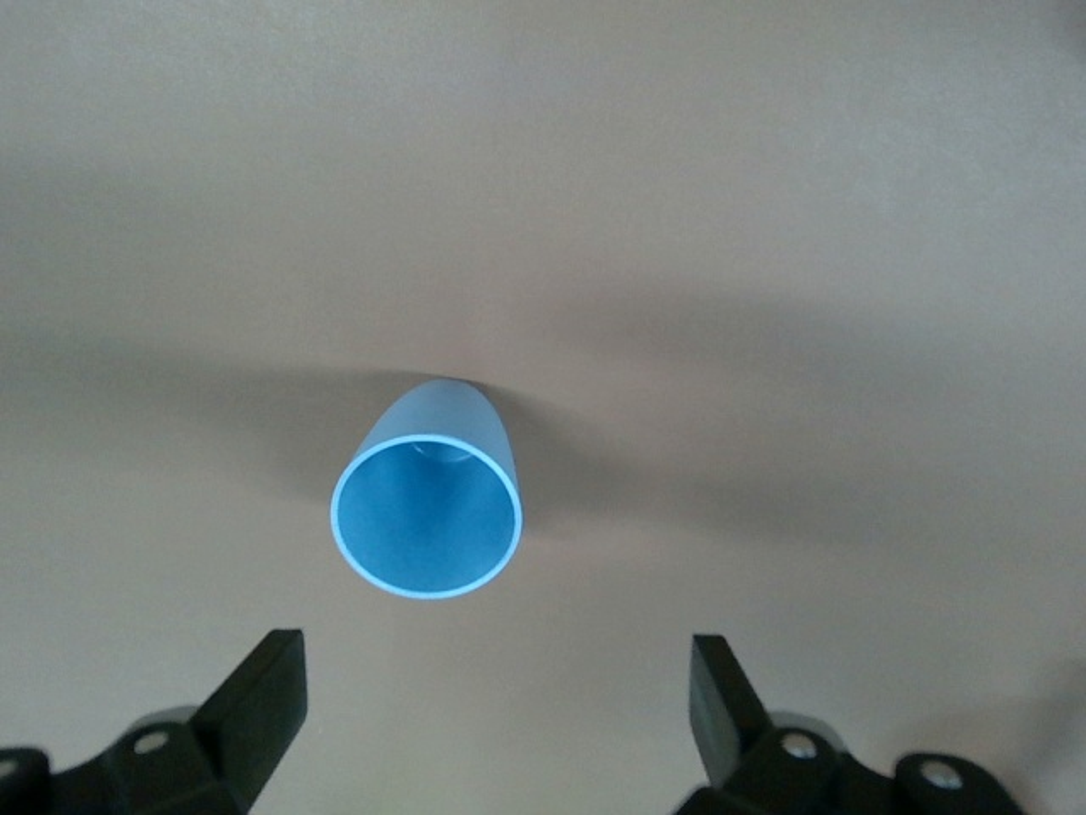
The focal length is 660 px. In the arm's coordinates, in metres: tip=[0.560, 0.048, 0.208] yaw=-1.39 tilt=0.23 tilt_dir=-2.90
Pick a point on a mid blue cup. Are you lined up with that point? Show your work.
Mid blue cup: pixel (428, 517)
Going straight down, the gripper lands at: (514, 461)
Offset right in the image: about -0.044 m
Offset up in the image: about -0.049 m
Image right, in the arm's axes = (cos(yaw), sin(yaw)) = (cos(-1.39), sin(-1.39)) = (0.180, -0.984)
Image up, in the arm's axes = (-sin(yaw), cos(yaw)) = (0.984, 0.180)
Move = offset right * image right + offset up * image up = -0.044 * (0.180, -0.984) + (-0.049) * (0.984, 0.180) = (-0.056, 0.034) m
New position = tip + move = (0.560, 0.048) + (-0.056, 0.034) = (0.504, 0.082) m
Distance to move = sqrt((-0.056)^2 + 0.034^2) = 0.066 m
Lined up (within 0.02 m)? 0.066 >= 0.02, so no
